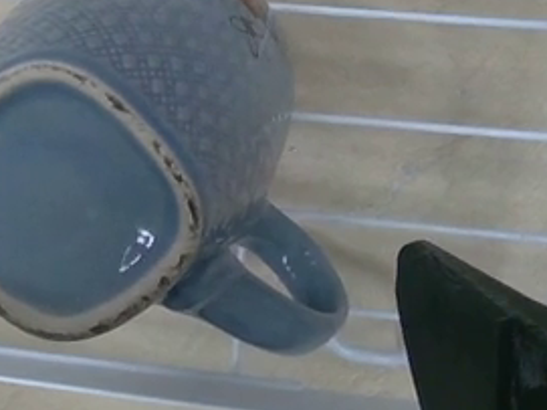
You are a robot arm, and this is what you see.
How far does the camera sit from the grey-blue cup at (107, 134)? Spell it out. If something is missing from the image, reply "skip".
Eleven centimetres.

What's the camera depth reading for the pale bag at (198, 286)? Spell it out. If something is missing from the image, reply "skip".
skip

